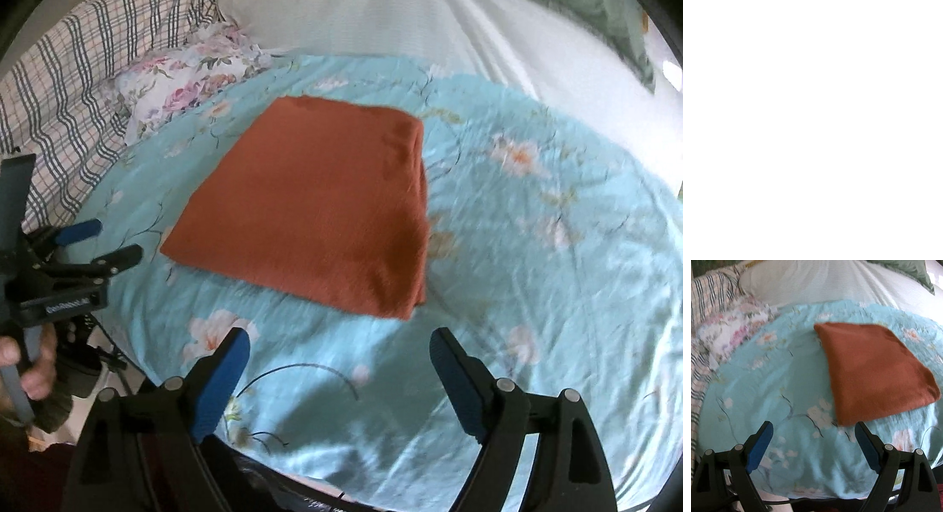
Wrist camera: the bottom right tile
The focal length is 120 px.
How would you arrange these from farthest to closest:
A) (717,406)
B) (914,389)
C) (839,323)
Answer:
(839,323)
(717,406)
(914,389)

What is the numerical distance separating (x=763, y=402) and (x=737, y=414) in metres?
0.065

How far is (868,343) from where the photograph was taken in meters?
0.240

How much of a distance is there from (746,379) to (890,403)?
1.013ft

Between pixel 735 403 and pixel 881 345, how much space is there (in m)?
0.352

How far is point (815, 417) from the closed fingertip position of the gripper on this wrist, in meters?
0.053

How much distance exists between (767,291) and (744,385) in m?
0.514

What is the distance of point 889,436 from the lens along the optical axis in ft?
0.470

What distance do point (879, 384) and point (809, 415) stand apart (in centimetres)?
12.3

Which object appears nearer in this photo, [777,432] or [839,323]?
[777,432]

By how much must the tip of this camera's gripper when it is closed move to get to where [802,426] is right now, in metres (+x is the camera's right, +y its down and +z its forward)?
(-0.018, 0.022, 0.045)

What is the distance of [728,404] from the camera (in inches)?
8.55

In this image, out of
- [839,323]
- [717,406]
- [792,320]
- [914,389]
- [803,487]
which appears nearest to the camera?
[803,487]

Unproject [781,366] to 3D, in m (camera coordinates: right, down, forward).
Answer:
(-0.084, -0.047, 0.271)

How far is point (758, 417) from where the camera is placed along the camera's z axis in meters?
0.193

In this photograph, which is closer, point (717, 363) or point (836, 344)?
point (836, 344)

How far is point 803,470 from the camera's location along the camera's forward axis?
133mm

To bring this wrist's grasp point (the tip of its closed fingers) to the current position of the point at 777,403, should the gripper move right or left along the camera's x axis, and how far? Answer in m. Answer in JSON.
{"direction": "left", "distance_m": 0.067}

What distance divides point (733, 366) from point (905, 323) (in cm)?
68.9

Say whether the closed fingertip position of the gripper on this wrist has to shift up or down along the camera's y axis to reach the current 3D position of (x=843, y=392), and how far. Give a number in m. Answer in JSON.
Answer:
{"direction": "up", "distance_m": 0.030}

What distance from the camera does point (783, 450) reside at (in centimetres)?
15.3

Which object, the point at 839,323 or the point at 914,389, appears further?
the point at 839,323

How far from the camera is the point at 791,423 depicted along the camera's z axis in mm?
180

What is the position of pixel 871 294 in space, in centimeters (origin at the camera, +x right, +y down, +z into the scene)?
(26.9, -45.2, 41.8)

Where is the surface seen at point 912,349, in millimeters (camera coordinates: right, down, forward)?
(321, -126, 292)

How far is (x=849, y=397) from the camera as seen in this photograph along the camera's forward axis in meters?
0.168

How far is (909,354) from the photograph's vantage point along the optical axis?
0.202 meters
